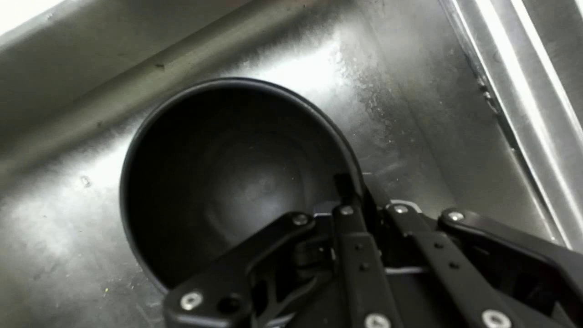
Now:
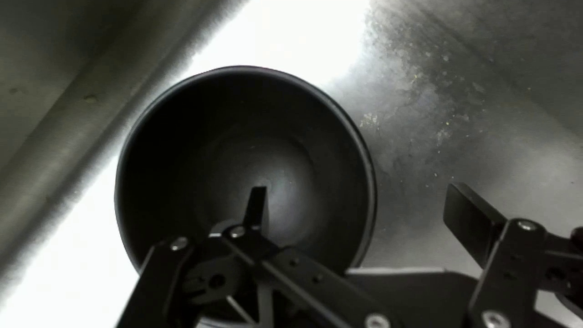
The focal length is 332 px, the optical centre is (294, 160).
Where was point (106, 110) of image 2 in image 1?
[169, 79]
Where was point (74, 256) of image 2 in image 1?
[107, 173]
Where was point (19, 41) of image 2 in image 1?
[141, 29]
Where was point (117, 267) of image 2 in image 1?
hidden
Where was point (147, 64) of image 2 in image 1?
[210, 56]
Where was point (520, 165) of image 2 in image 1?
hidden
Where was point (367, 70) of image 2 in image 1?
[362, 120]
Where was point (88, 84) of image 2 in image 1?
[164, 57]
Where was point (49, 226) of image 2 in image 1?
[96, 145]
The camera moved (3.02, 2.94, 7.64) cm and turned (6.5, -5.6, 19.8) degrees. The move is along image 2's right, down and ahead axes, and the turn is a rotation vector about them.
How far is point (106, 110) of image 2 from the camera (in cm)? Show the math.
In image 1: (169, 79)
Lens distortion: small
With the camera's turn undone = (169, 79) rotated by (-6.5, 5.6, -19.8) degrees = (193, 158)
Parallax in x = 193 - 106 = 87 px
Pixels from centre = 193 - 294 = -101 px
Depth = (focal length * move right - pixels from centre * move ahead) / parallax = (332 * 3.02 - (-101) * 7.64) / 87 = (1002.64 - (-771.64)) / 87 = 1774.28 / 87 = 20.4 cm
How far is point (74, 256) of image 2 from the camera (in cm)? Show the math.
In image 1: (107, 173)
Lens distortion: small
With the camera's turn undone = (107, 173) rotated by (-6.5, 5.6, -19.8) degrees = (165, 265)
Parallax in x = 165 - 74 = 91 px
Pixels from centre = 165 - 294 = -129 px
Depth = (focal length * move right - pixels from centre * move ahead) / parallax = (332 * 3.02 - (-129) * 7.64) / 91 = (1002.64 - (-985.56)) / 91 = 1988.2 / 91 = 21.8 cm
